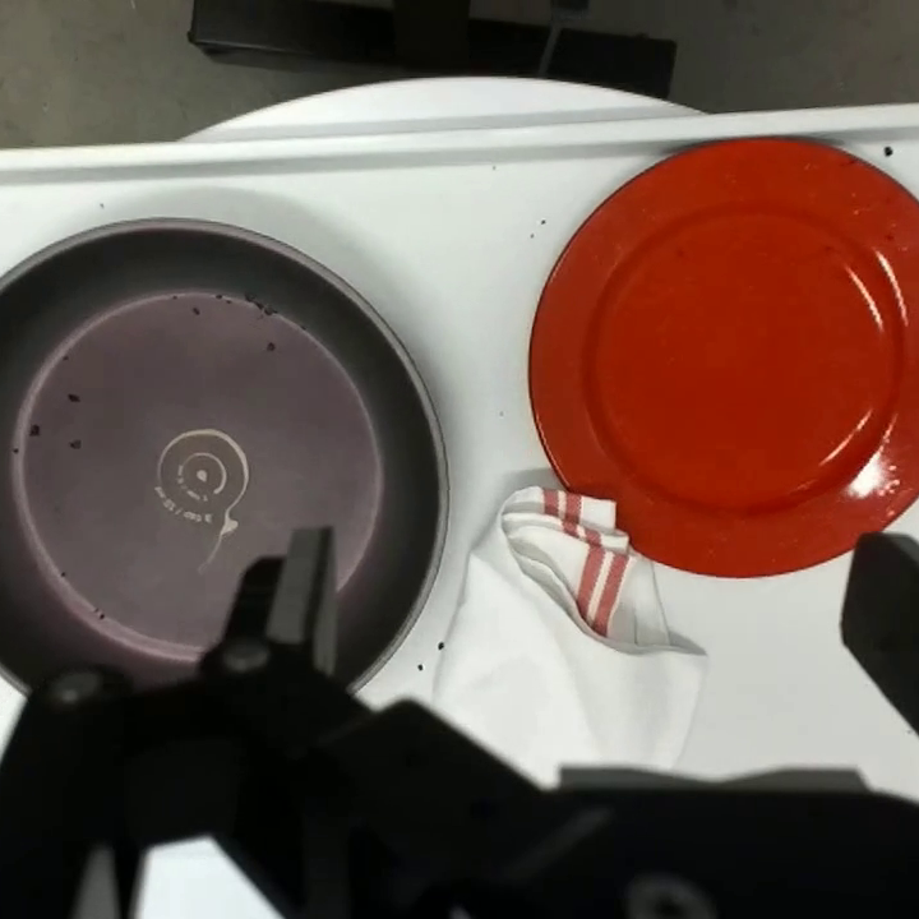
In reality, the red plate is 10.2 in wide.
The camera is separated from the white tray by 21.4 in.
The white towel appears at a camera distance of 23.9 in.
